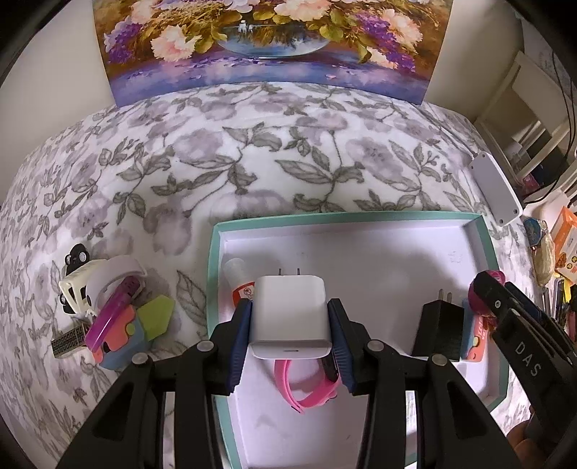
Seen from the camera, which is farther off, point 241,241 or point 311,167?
point 311,167

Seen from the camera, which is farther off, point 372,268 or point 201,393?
point 372,268

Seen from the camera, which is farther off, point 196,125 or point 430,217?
point 196,125

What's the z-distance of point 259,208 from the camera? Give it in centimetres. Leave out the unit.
20.0

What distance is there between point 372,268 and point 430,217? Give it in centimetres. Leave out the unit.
8.3

